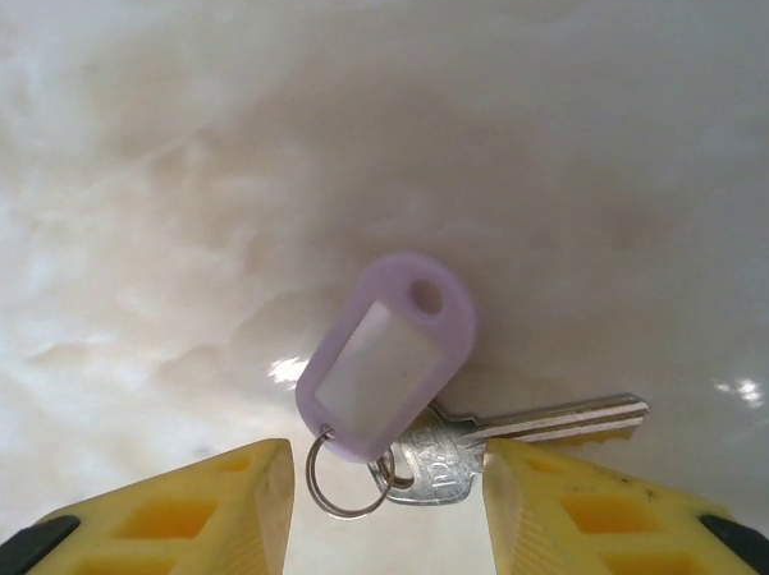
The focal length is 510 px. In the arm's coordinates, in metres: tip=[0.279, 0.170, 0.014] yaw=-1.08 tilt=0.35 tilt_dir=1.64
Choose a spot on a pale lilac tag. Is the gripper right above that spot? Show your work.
Pale lilac tag: at (402, 337)
Spot straight below the gripper: (394, 455)
Error right in the picture ≈ 0.002 m
Error up in the picture ≈ 0.024 m
Picture right, in the arm's axes = (cos(yaw), sin(yaw)) = (cos(-1.08), sin(-1.08)) = (0.471, -0.882)
Picture up, in the arm's axes = (-sin(yaw), cos(yaw)) = (0.882, 0.471)
Move = error right · picture right + error up · picture up = 0.002 · (0.471, -0.882) + 0.024 · (0.882, 0.471) = (0.022, 0.010) m
Goal = tip + move = (0.279, 0.170) + (0.022, 0.010) = (0.301, 0.180) m
Length of the move = √(0.022² + 0.010²) = 0.024 m
Lined up (within 0.02 m)? 0.024 ≥ 0.02, so no
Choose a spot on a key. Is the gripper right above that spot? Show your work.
Key: at (442, 446)
Spot straight below the gripper: (394, 455)
Error right in the picture ≈ 0.008 m
Error up in the picture ≈ 0.000 m
Picture right, in the arm's axes = (cos(yaw), sin(yaw)) = (cos(-1.08), sin(-1.08)) = (0.471, -0.882)
Picture up, in the arm's axes = (-sin(yaw), cos(yaw)) = (0.882, 0.471)
Move = error right · picture right + error up · picture up = 0.008 · (0.471, -0.882) + 0.000 · (0.882, 0.471) = (0.004, -0.007) m
Goal = tip + move = (0.279, 0.170) + (0.004, -0.007) = (0.283, 0.163) m
Length of the move = √(0.004² + (-0.007)²) = 0.008 m
Lined up (within 0.02 m)? 0.008 < 0.02, so yes
